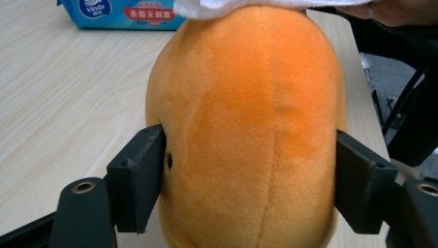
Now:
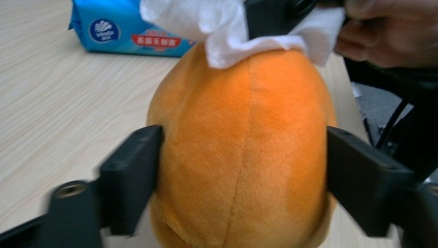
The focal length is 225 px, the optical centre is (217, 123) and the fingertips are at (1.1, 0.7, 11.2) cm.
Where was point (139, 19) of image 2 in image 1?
out of view
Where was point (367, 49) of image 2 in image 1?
[373, 5]
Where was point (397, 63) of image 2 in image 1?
[405, 21]
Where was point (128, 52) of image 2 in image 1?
[122, 27]
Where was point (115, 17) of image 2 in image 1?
out of view
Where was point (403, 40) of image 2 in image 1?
out of view
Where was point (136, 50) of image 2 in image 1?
[130, 24]
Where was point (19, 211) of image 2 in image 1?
[20, 190]
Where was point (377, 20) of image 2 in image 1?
out of view
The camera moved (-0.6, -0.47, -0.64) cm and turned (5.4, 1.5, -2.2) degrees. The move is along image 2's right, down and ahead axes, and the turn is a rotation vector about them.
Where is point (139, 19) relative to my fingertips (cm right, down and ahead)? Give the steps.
Match in image 1: out of view, so can't triangulate
Estimated depth: about 26.7 cm
Right of the camera: about -9.4 cm
Down from the camera: about -12.6 cm
Offset = (right, down, depth) - fingertips = (-9.4, -12.6, 26.7) - (1.1, 0.7, 11.2) = (-10.5, -13.3, 15.5) cm
Between the fingers? no
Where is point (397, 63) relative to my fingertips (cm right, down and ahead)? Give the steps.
Match in image 1: (405, 21)
Lens distortion: small
Corrected for the turn = (405, 21) rotated by (-5.4, -1.5, 2.2) degrees = (392, 54)
Shift in y = 54 - 63 = -9 px, too small to triangulate
Estimated depth: about 18.5 cm
Right of the camera: about 15.0 cm
Down from the camera: about -5.0 cm
Offset = (right, down, depth) - fingertips = (15.0, -5.0, 18.5) - (1.1, 0.7, 11.2) = (13.9, -5.7, 7.3) cm
Between the fingers? no
